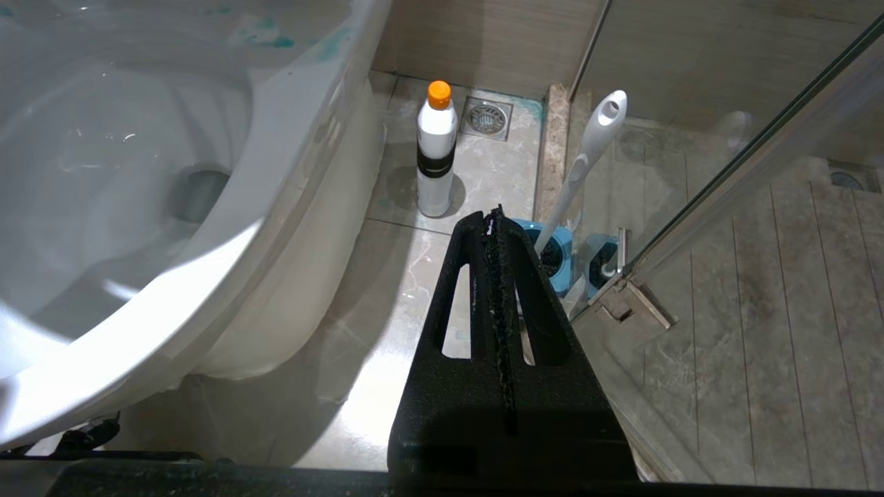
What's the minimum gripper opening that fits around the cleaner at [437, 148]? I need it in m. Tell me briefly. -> The width of the cleaner at [437, 148] is 0.057 m.
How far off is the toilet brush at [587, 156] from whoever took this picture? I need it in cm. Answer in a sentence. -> Measured from the camera, the toilet brush at [587, 156] is 41.4 cm away.
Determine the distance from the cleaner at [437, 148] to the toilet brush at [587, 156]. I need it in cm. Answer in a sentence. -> The actual distance between the cleaner at [437, 148] and the toilet brush at [587, 156] is close to 28.0 cm.
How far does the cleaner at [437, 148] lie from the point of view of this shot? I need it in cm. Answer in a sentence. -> Seen from the camera, the cleaner at [437, 148] lies at a depth of 64.7 cm.
